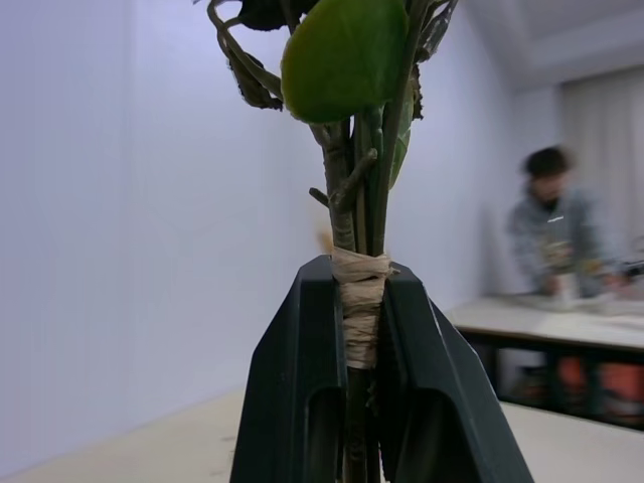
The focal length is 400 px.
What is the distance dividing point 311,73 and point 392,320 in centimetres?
4.6

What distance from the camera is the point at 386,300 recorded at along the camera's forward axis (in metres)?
0.072

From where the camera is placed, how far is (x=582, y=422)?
28.50 inches

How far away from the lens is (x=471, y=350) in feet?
0.212

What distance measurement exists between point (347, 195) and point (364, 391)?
0.119 ft

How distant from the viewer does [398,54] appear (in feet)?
0.236

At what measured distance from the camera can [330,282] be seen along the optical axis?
0.241 ft

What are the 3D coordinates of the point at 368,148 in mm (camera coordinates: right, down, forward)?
(9, -18, 75)

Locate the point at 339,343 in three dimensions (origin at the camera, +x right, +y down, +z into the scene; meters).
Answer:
(0.003, 0.016, 0.062)

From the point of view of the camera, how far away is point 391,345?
64mm

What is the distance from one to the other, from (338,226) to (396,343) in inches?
0.99

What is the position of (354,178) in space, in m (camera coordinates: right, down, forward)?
(0.006, -0.012, 0.074)

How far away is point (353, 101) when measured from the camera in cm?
7.3

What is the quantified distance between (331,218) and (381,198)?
0.011 metres

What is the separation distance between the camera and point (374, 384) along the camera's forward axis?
0.072 metres

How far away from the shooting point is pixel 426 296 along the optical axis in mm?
73
